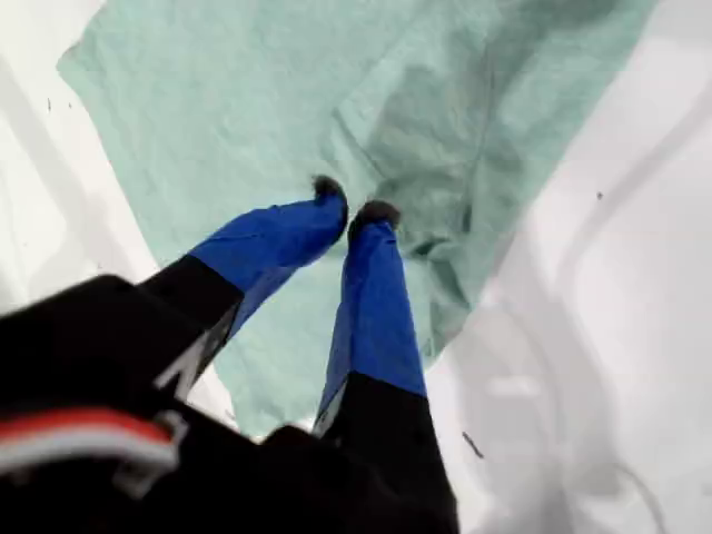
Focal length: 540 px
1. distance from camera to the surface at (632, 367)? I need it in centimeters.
It's 25.1 centimeters away.
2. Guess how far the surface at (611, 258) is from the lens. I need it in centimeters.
24.3 centimeters from the camera.
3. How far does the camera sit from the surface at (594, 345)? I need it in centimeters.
It's 25.6 centimeters away.
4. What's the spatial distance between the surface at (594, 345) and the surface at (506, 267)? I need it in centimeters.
The distance is about 5.3 centimeters.
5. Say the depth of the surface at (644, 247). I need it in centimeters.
Depth: 23.5 centimeters.
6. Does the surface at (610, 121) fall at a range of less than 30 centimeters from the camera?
Yes.
